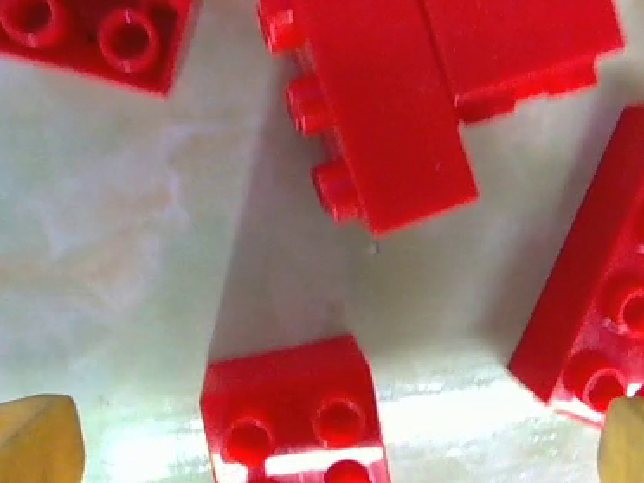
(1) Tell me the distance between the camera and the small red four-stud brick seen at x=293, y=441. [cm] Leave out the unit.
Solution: 12.5
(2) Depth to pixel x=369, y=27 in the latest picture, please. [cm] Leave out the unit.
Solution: 10.4
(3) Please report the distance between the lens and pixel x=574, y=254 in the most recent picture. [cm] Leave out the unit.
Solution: 14.0
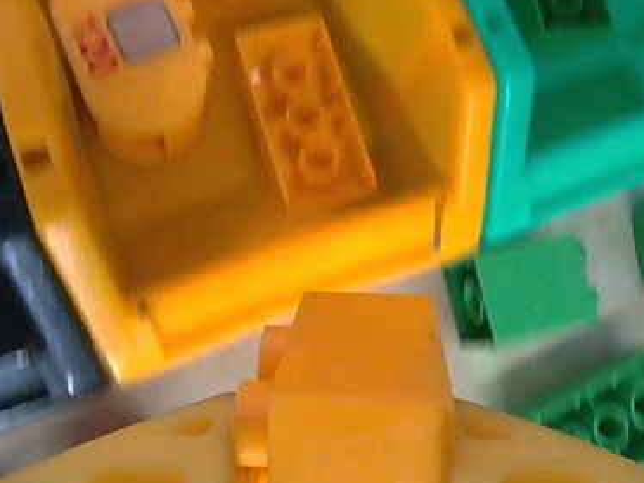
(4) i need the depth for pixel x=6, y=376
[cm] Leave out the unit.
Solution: 18.4
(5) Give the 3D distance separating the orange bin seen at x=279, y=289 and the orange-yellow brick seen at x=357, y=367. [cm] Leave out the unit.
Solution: 12.8
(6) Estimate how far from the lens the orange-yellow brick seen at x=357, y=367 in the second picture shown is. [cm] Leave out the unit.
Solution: 7.7
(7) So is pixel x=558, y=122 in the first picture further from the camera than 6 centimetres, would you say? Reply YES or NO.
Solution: YES
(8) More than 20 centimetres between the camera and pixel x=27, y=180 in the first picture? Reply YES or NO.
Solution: NO
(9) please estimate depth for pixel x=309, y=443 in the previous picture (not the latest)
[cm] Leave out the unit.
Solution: 12.5
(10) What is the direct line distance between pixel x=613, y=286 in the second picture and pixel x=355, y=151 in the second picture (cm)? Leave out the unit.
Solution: 11.9
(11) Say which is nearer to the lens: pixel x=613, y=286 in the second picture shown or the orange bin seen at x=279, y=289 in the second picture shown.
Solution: orange bin seen at x=279, y=289 in the second picture shown
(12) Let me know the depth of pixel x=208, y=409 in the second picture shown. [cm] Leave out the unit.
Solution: 8.7
